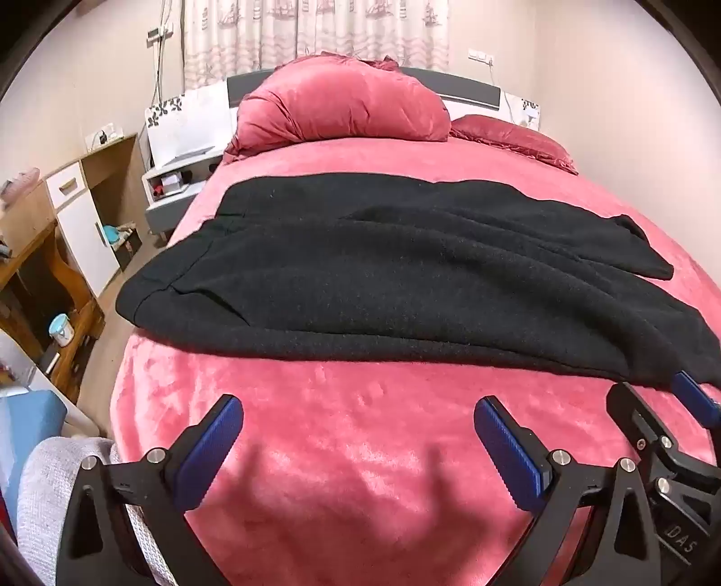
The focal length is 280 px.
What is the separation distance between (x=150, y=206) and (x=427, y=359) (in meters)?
1.682

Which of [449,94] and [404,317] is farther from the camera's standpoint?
[449,94]

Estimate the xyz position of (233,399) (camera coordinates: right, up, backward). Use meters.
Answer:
(-0.052, -0.035, -0.103)

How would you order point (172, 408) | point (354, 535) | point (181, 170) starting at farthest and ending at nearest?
1. point (181, 170)
2. point (172, 408)
3. point (354, 535)

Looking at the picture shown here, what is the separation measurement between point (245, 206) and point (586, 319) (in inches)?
17.04

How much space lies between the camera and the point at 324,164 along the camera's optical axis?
588mm

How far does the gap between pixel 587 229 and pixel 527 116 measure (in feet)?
7.201

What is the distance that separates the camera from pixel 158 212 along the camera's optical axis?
1157 mm

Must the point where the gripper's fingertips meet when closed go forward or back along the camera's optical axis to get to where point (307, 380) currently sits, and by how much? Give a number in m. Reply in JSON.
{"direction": "forward", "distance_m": 0.070}

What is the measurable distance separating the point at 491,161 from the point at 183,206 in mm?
1444

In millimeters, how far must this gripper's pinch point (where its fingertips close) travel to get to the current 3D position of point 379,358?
79

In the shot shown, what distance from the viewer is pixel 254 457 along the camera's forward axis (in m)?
0.157

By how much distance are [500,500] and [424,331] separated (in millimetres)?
134

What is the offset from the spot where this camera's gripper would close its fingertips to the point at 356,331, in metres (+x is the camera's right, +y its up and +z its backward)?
(-0.002, 0.021, -0.078)

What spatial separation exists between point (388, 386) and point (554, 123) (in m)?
2.699

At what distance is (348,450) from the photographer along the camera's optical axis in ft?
0.537

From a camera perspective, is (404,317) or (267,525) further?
(404,317)

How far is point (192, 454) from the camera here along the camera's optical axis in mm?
66

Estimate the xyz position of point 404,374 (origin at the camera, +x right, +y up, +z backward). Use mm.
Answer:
(34, -45, -202)

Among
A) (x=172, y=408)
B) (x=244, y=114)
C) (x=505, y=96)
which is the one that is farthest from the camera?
(x=505, y=96)

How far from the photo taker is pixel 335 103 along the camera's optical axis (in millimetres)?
751

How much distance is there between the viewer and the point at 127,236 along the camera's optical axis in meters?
1.205

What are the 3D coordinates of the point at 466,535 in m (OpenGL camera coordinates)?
(0.064, -0.133, -0.117)

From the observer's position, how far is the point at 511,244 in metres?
0.235

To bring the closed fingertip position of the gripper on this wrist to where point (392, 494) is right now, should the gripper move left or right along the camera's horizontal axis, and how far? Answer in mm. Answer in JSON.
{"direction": "right", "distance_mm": 21}

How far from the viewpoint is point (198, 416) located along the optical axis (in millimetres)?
177

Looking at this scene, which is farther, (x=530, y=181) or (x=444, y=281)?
(x=530, y=181)
